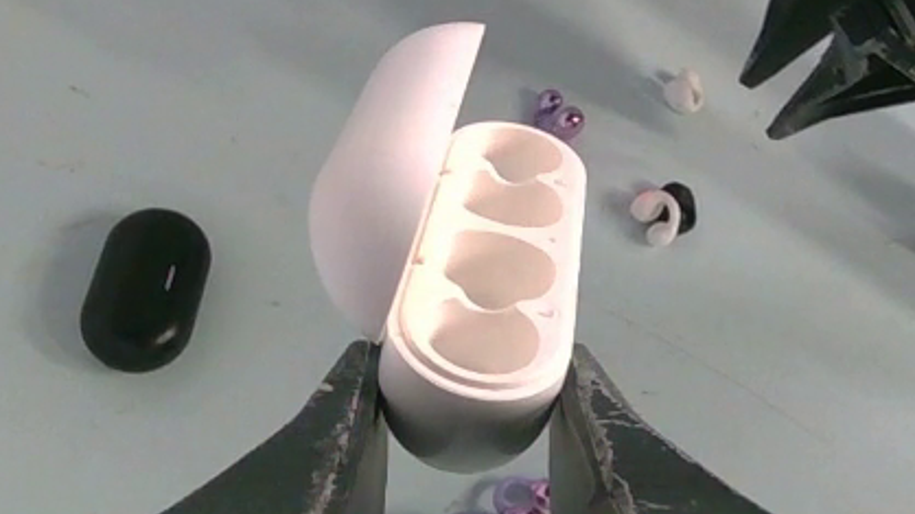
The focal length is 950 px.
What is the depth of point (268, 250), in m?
0.40
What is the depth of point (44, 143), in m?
0.39
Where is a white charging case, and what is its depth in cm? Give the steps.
Location: (445, 211)
Edge pixels: (338, 305), (583, 190)
Span in pixels = √((583 − 338)² + (305 − 190)²) = 271 px
Real span ≈ 4.1 cm
Depth = focal length × real span ÷ span in pixels = 950 × 4.1 ÷ 271 = 14.4 cm
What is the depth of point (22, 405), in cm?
33.0
